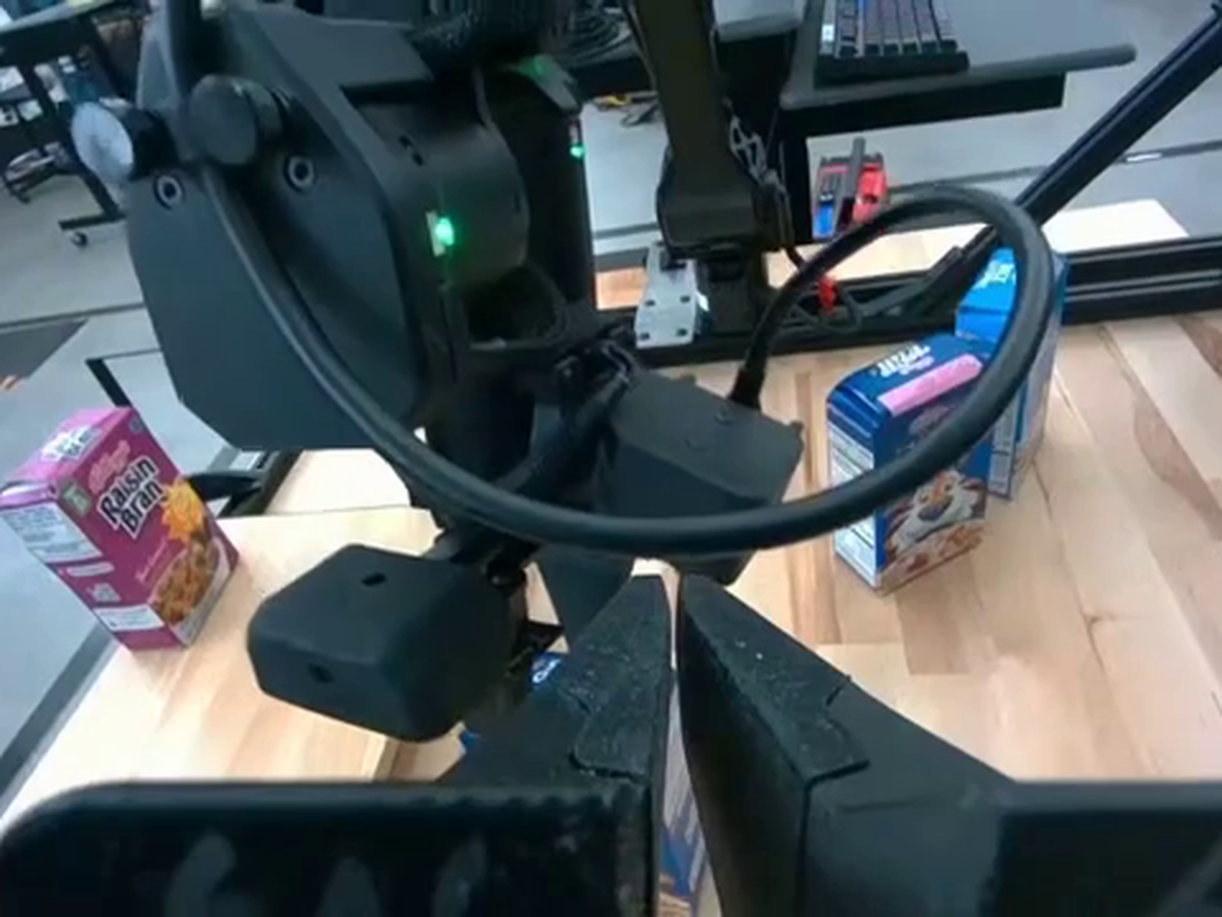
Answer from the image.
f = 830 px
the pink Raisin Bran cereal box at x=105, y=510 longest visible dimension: 13 cm
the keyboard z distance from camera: 90 cm
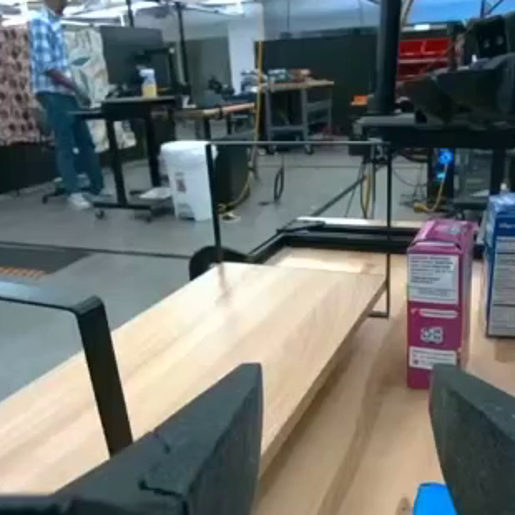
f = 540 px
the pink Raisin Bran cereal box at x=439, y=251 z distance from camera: 39 cm
